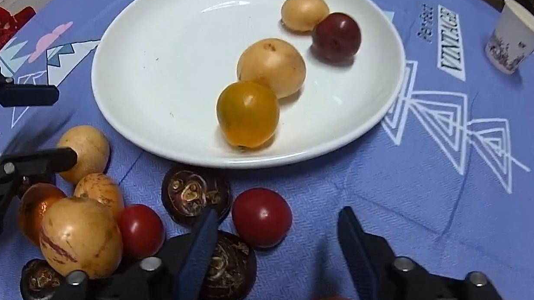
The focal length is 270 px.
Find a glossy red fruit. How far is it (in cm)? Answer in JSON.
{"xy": [262, 218], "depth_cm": 12.8}
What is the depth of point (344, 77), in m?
0.20
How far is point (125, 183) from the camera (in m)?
0.16
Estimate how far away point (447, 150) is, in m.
0.18
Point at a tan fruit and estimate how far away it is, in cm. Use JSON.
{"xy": [80, 232], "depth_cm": 8.6}
